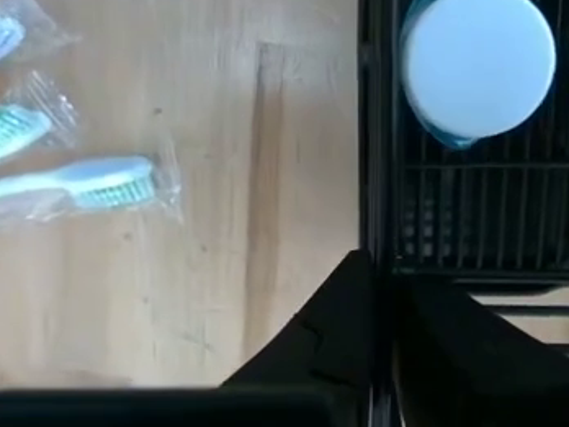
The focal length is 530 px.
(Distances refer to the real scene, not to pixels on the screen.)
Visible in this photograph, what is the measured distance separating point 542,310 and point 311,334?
145 mm

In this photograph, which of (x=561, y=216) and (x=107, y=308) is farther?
(x=107, y=308)

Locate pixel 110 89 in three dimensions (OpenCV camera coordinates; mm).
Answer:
(-61, -44, 193)

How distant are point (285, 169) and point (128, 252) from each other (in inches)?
2.71

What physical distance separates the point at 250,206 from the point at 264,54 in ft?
0.177

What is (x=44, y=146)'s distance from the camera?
199mm

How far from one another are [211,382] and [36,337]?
0.072 m

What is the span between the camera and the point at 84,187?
0.641ft

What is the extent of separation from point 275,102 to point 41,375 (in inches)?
5.85

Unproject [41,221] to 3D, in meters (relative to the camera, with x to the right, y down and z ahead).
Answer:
(-0.090, 0.003, 0.210)

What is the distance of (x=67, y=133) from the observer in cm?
19.8

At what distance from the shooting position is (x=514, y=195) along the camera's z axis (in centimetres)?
16.4

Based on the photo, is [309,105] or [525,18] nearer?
[525,18]

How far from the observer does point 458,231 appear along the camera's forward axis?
6.68 inches

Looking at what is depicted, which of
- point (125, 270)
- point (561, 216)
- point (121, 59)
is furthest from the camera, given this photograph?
point (125, 270)

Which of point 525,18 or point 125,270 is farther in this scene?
point 125,270

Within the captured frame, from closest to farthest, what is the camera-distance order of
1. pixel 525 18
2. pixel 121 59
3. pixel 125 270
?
pixel 525 18, pixel 121 59, pixel 125 270

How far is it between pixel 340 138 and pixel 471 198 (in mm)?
49

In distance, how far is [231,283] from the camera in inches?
8.14

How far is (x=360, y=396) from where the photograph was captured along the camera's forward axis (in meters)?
0.060

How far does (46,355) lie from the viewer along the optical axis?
228 mm

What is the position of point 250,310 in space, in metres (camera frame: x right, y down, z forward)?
(-0.012, 0.037, 0.209)

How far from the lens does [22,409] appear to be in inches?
1.47
